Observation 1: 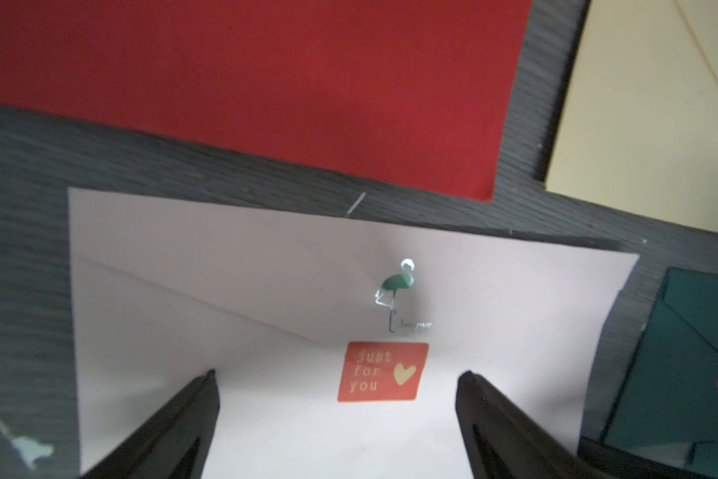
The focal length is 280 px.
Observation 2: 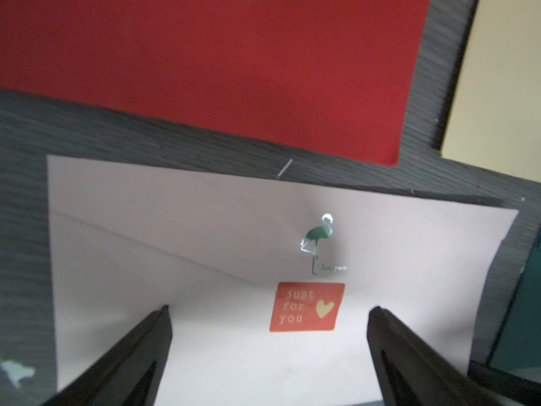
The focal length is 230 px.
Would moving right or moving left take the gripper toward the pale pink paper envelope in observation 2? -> left
